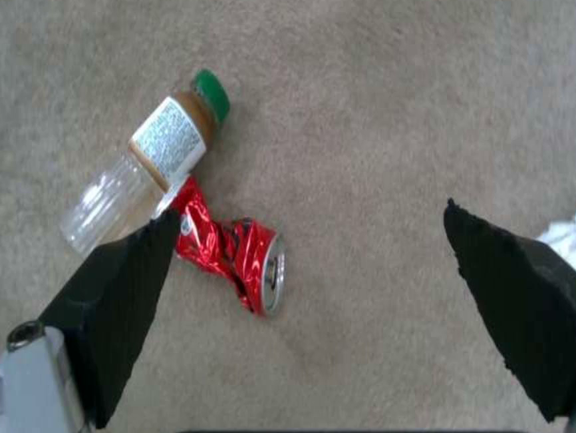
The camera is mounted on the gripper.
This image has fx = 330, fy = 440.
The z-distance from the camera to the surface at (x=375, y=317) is 0.296 metres.
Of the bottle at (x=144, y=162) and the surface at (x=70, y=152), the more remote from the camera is the surface at (x=70, y=152).
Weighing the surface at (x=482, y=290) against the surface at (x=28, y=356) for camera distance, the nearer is the surface at (x=28, y=356).
